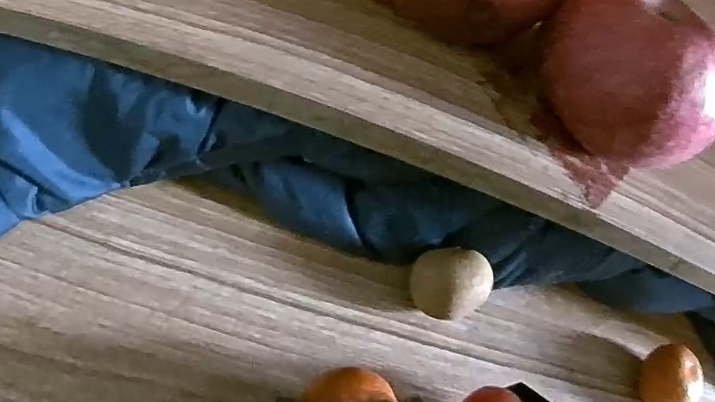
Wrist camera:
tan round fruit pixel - (449, 281)
